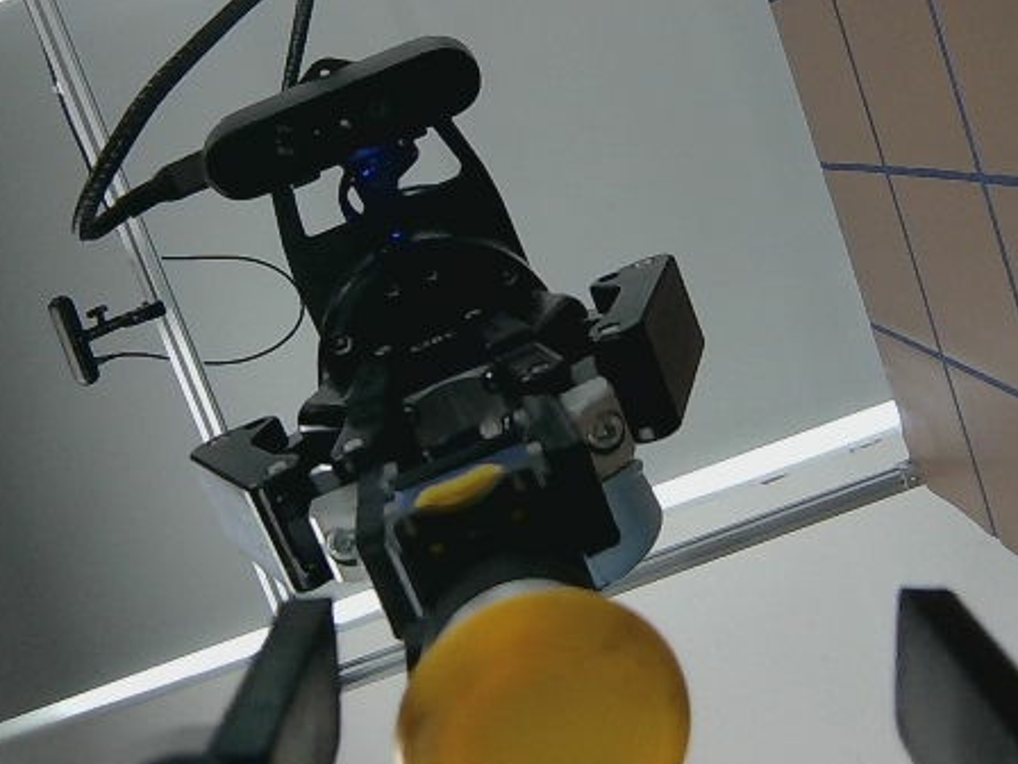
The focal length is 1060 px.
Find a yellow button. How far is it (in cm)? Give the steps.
Position in the image: (546, 696)
Edge pixels: (407, 692), (685, 692)
Apparent size = 685 − 407 = 278 px
Actual size ≈ 3.4 cm
Depth = focal length × actual size / apparent size = 1060 × 3.4 / 278 = 13.0 cm
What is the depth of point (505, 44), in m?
2.425
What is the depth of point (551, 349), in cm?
27.0
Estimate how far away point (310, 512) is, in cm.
22.9
